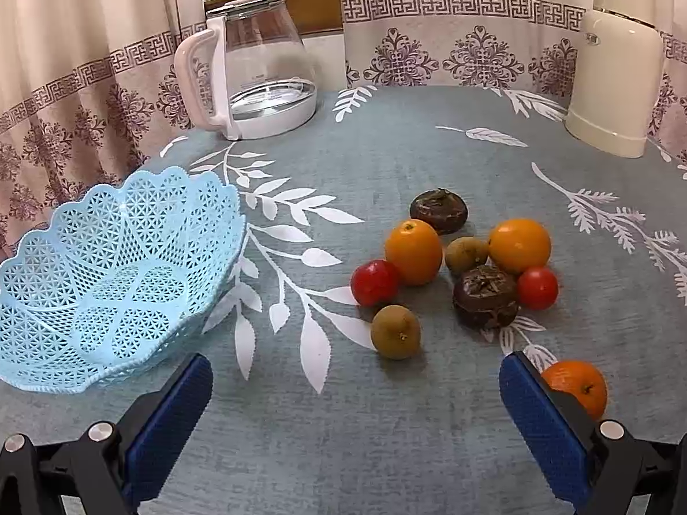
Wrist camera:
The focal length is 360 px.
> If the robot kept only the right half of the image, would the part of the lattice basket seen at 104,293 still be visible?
No
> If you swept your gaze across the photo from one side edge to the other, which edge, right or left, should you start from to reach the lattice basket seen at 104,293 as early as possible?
Left
